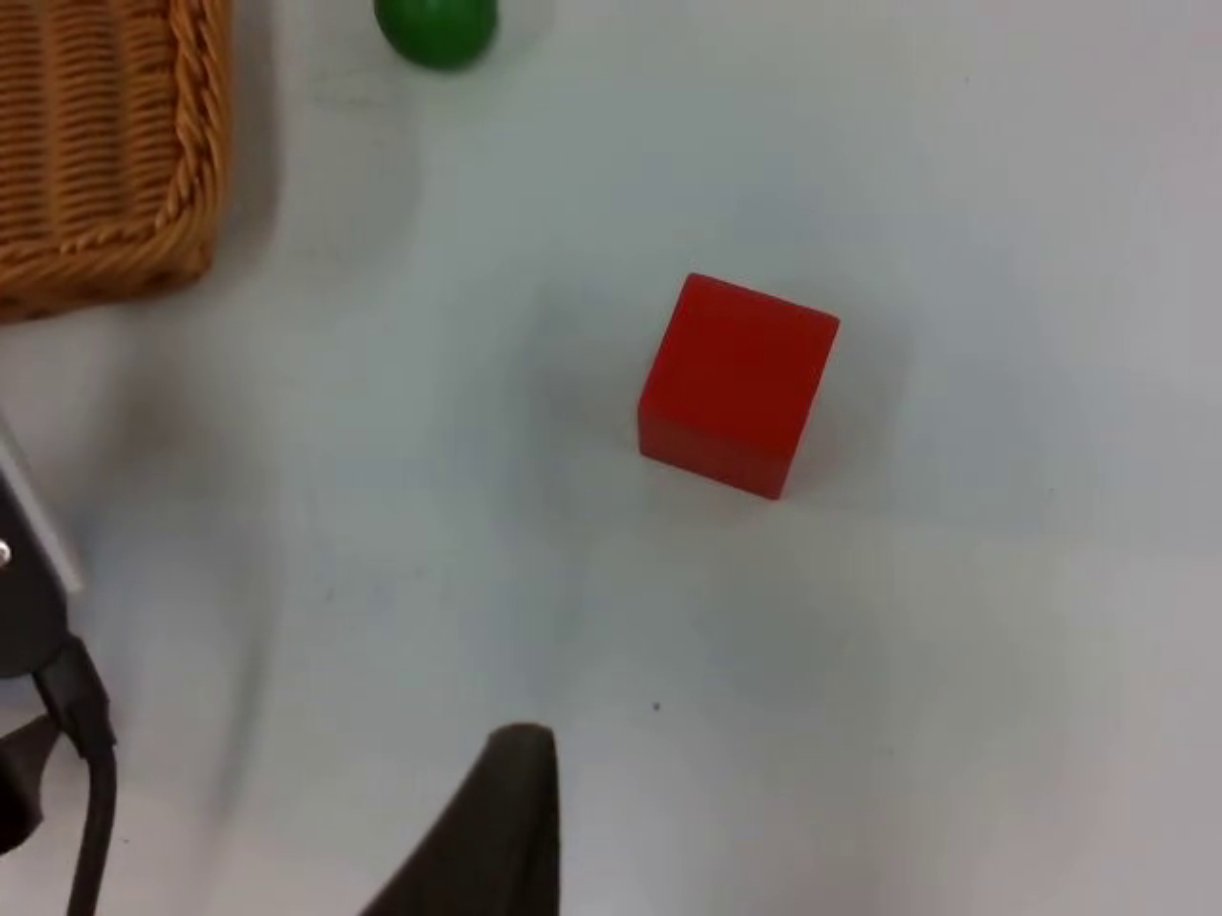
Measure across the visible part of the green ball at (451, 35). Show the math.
True size ≈ 3.9 cm
Edge pixels: (384, 35), (493, 35)
Apparent size = 493 - 384 = 109 px
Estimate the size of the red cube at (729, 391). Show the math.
True size ≈ 6.1 cm
Edge pixels: (701, 473), (763, 294)
Apparent size = √((763 - 701)² + (473 - 294)²) = 189 px
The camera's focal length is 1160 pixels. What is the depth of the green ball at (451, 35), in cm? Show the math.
Depth = focal length · true size / apparent size = 1160 · 3.9 / 109 = 41.5 cm
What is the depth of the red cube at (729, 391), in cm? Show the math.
Depth = focal length · true size / apparent size = 1160 · 6.1 / 189 = 37.4 cm
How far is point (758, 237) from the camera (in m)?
0.41
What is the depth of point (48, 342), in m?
0.41
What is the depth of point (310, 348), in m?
0.41
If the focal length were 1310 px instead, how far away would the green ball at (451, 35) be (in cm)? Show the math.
Depth = focal length · true size / apparent size = 1310 · 3.9 / 109 = 46.9 cm
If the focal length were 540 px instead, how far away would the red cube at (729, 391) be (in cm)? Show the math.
Depth = focal length · true size / apparent size = 540 · 6.1 / 189 = 17.4 cm
